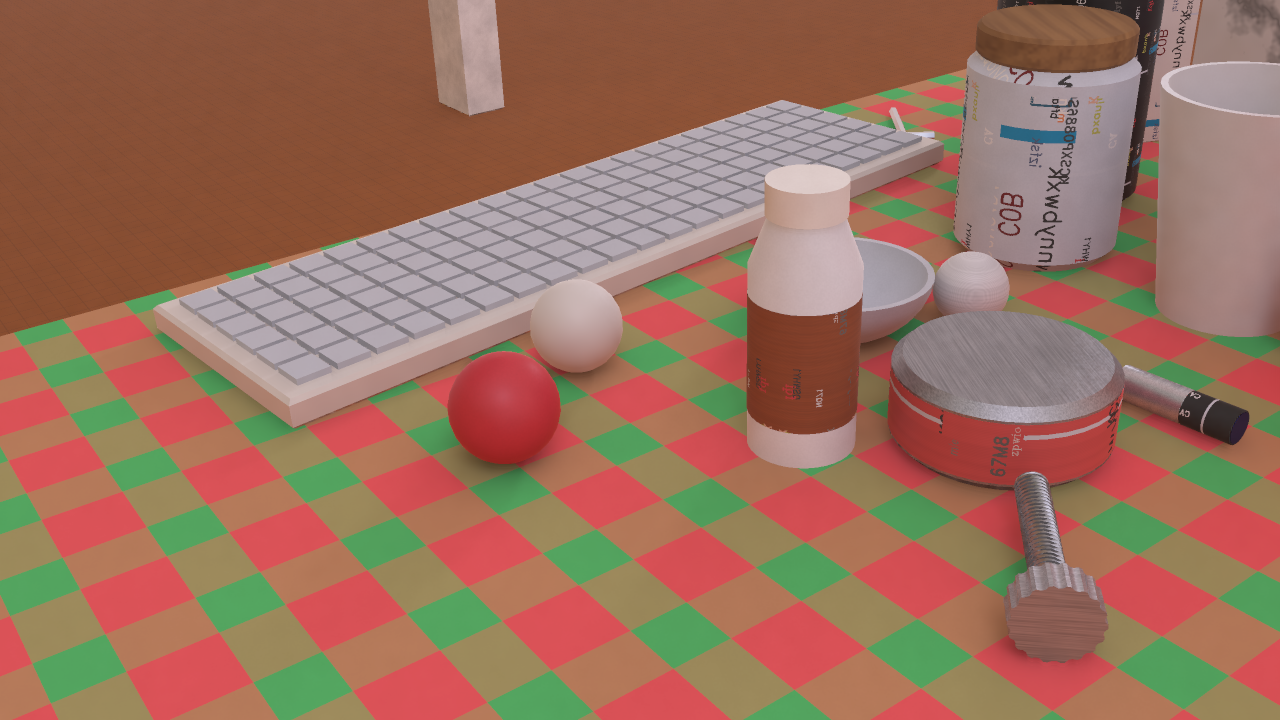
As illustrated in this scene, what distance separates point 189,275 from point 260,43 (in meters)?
1.640

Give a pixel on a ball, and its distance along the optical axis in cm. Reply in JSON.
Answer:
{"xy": [504, 407], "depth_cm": 47.1}

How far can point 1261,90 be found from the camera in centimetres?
57.8

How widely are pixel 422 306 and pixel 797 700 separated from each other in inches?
11.14

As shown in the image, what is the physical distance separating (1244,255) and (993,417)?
17.2cm

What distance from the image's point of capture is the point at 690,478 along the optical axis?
1.586 feet

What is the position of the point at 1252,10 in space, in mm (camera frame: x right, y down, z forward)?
(515, -294, 1087)

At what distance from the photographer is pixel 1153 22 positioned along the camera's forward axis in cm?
65.5

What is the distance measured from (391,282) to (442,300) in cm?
3.5

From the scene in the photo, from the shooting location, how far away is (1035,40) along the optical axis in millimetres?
584

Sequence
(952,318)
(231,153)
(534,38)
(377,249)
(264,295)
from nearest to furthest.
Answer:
(952,318)
(264,295)
(377,249)
(231,153)
(534,38)

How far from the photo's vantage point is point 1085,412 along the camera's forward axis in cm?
45.4

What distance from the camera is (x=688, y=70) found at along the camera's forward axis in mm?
3252

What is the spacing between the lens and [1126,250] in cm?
65.3

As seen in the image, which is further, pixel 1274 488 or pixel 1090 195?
pixel 1090 195

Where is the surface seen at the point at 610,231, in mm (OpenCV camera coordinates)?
(-15, -65, 655)

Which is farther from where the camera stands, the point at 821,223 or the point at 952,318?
the point at 952,318

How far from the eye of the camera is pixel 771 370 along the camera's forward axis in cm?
47.2
